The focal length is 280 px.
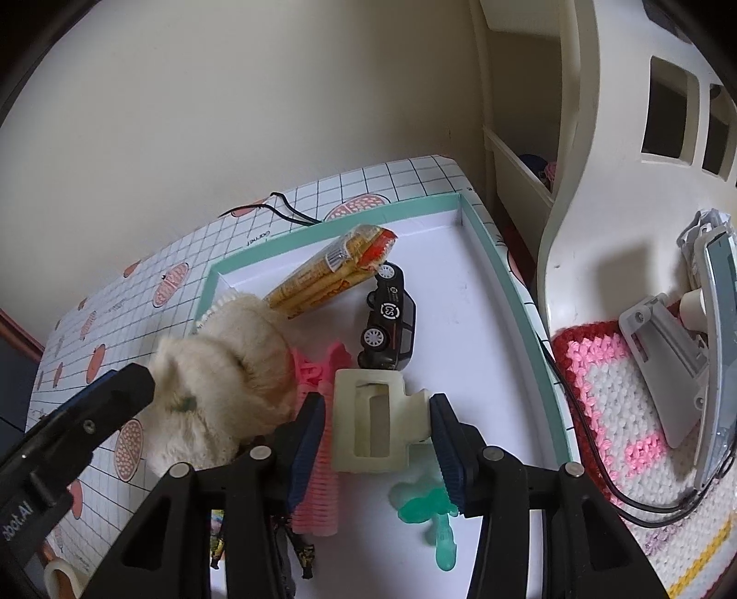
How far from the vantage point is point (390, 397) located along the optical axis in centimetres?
13.3

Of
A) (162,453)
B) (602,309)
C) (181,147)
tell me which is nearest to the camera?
(162,453)

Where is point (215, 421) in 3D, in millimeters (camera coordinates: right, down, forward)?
(-79, 48, 119)

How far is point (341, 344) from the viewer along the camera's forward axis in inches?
6.12

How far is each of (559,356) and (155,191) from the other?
574 millimetres

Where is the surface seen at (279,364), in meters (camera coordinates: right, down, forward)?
(-0.052, 0.021, 0.148)

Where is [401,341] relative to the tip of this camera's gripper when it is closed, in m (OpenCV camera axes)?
(0.013, -0.028, 0.017)

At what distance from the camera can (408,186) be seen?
268mm

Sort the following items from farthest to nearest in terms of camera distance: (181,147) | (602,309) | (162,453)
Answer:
(181,147)
(602,309)
(162,453)

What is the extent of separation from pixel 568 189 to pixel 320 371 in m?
0.165

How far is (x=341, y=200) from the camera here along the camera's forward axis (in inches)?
11.07

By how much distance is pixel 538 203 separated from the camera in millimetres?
226

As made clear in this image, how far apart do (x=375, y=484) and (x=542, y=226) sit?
269 millimetres

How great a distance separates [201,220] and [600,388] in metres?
0.564

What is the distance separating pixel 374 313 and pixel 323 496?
99mm

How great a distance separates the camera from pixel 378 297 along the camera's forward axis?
15.7cm

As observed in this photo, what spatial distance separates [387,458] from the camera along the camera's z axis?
0.118 meters

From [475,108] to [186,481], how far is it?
44.5 cm

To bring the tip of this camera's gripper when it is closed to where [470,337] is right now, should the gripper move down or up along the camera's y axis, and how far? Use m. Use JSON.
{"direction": "up", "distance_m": 0.029}

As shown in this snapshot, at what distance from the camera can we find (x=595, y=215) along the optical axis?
0.115 metres

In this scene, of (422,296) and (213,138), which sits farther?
(213,138)

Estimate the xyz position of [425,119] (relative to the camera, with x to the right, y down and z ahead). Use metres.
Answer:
(0.069, -0.274, 0.301)

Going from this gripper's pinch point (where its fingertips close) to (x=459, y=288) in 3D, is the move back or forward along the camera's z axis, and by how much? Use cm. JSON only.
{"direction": "forward", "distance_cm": 5.5}

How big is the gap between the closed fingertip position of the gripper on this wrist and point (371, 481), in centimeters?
4.8

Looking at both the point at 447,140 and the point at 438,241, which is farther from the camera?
the point at 447,140

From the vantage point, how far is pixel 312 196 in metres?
0.300

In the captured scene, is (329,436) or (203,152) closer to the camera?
(329,436)
